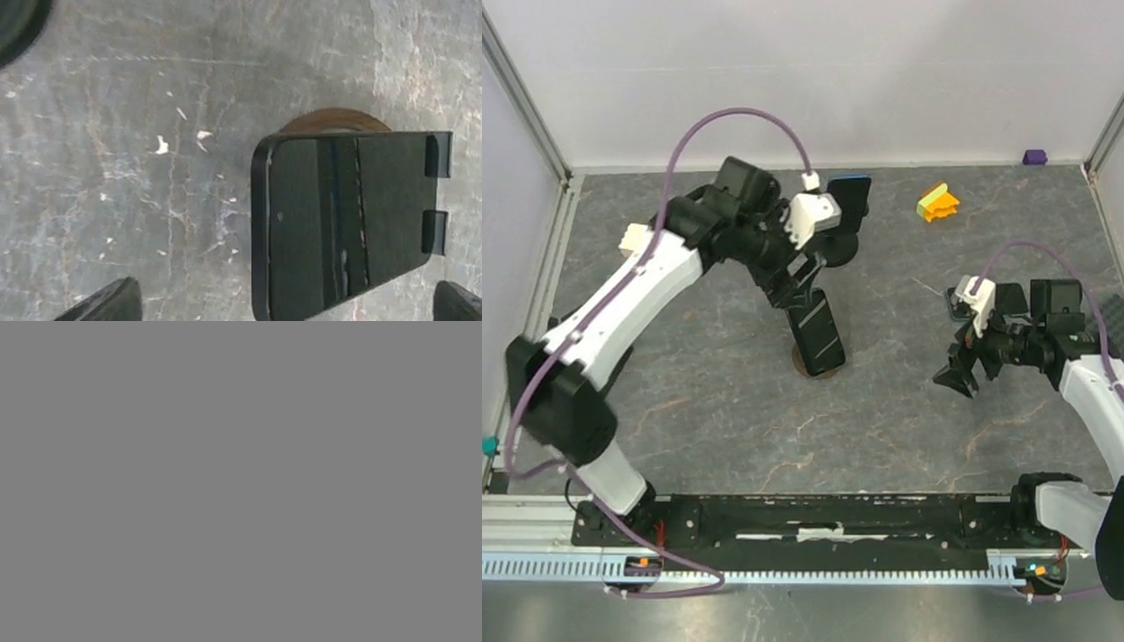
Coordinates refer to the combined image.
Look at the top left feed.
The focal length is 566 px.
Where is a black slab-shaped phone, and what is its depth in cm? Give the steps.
Location: (341, 229)
Edge pixels: (348, 300), (352, 130)
Apparent size = √((352 − 348)² + (300 − 130)²) = 170 px
True size ≈ 7.1 cm
Distance from the camera = focal length × true size ÷ apparent size = 566 × 7.1 ÷ 170 = 23.6 cm
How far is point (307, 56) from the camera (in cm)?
33.0
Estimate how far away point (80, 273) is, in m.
0.340
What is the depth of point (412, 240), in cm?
29.9
